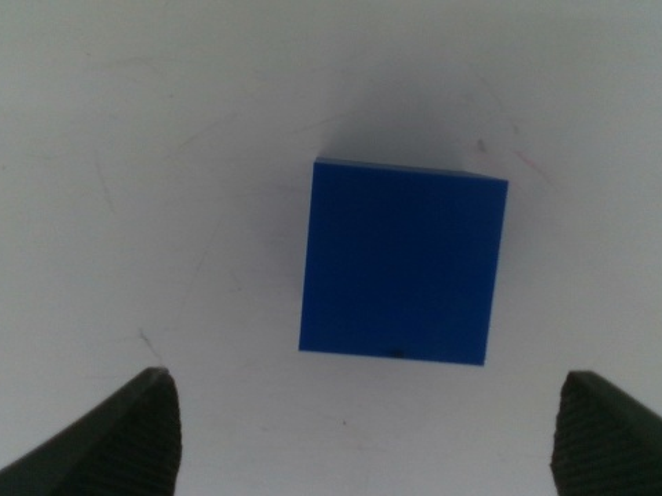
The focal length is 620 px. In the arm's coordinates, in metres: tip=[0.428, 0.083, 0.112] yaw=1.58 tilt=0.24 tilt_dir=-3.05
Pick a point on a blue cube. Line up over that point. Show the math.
Blue cube: pixel (403, 262)
Going straight down, the gripper lands at: (364, 340)
Error right in the picture ≈ 0.010 m
Error up in the picture ≈ 0.021 m
Picture right, in the arm's axes = (cos(yaw), sin(yaw)) = (cos(1.58), sin(1.58)) = (-0.009, 1.000)
Picture up, in the arm's axes = (-sin(yaw), cos(yaw)) = (-1.000, -0.009)
Move = error right × picture right + error up × picture up = 0.010 × (-0.009, 1.000) + 0.021 × (-1.000, -0.009) = (-0.021, 0.010) m
Target = tip + move = (0.428, 0.083) + (-0.021, 0.010) = (0.407, 0.093) m
Distance to move = √((-0.021)² + 0.010²) = 0.023 m
Lined up already (within 0.02 m)? 0.023 ≥ 0.02, so no
